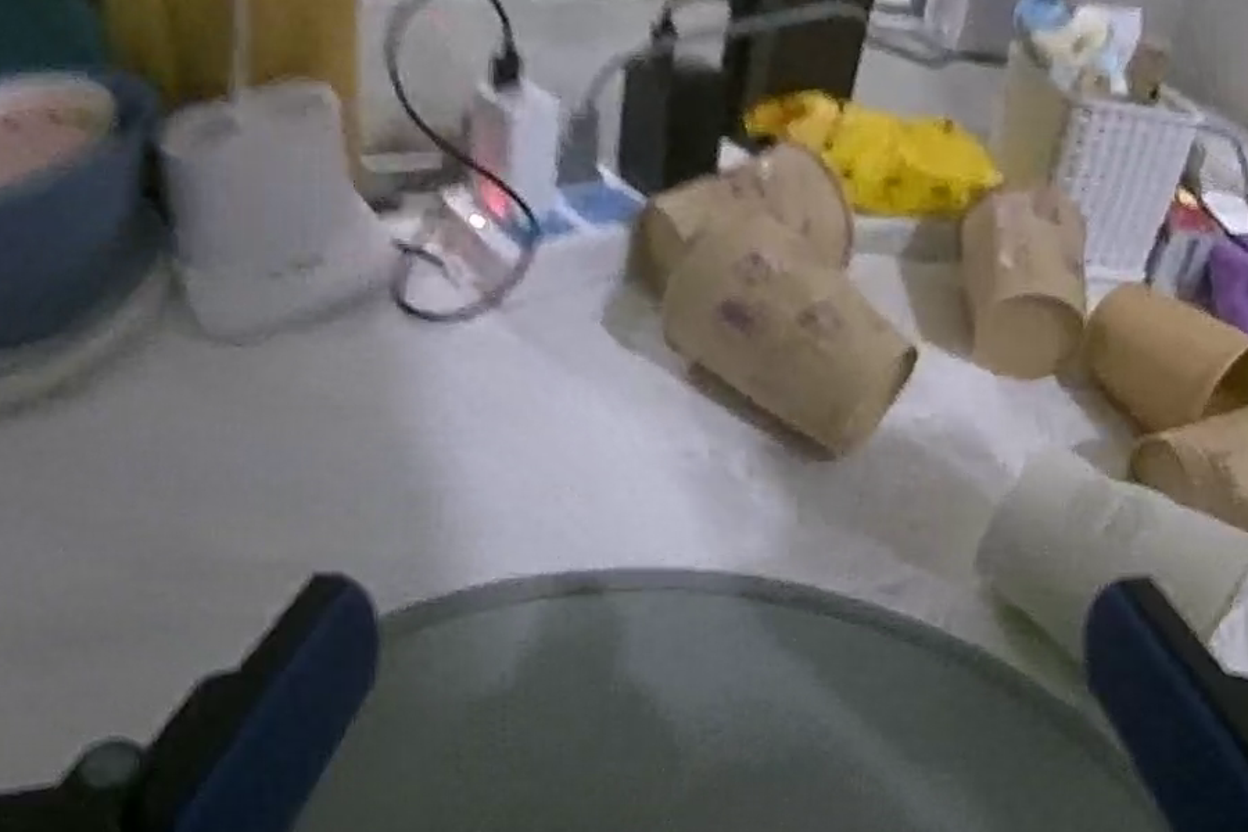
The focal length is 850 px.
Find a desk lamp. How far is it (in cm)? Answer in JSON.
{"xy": [280, 243], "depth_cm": 35.1}
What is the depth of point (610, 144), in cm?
42.9
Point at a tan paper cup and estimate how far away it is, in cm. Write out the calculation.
Pixel: (766, 318)
Endpoints: (742, 396), (831, 267)
Apparent size = √((831 − 742)² + (396 − 267)²) = 157 px
Actual size ≈ 6.0 cm
Depth = focal length × actual size ÷ apparent size = 850 × 6.0 ÷ 157 = 32.5 cm
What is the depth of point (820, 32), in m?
0.51
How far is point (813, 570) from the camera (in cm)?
28.2
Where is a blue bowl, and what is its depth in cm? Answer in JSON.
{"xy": [10, 268], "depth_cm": 23.8}
